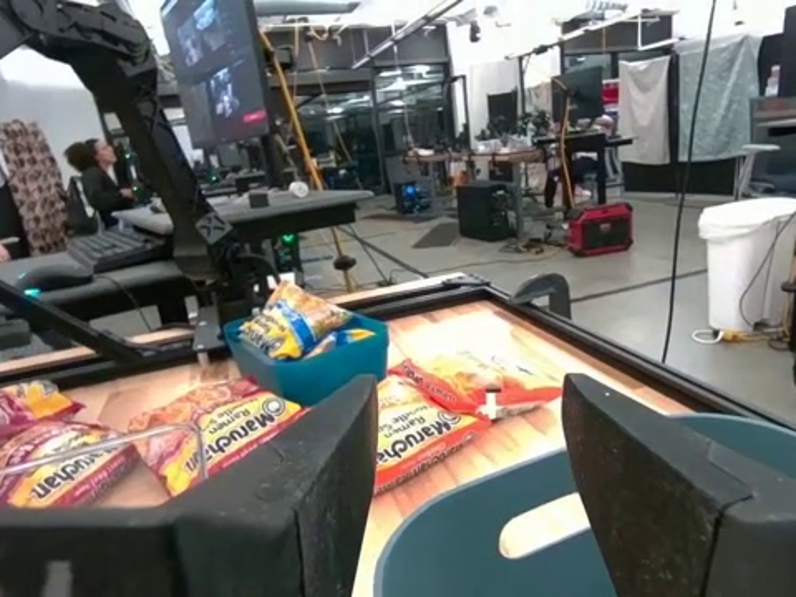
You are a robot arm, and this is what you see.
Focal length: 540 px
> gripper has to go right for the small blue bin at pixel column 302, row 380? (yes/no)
no
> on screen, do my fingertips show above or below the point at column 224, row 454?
above
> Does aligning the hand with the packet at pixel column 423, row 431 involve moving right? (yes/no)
no
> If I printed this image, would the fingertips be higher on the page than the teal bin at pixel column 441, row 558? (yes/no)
yes
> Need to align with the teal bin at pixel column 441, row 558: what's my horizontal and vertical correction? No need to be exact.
0 centimetres to the left, 11 centimetres down
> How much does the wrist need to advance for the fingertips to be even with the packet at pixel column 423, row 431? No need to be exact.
27 centimetres
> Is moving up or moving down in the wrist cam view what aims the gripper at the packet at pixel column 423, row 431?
down
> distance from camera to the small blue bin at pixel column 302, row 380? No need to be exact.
51 centimetres
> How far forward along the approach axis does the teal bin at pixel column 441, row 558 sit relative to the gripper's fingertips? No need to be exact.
7 centimetres
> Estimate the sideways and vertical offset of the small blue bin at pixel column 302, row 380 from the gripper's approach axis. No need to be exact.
13 centimetres to the left, 20 centimetres down
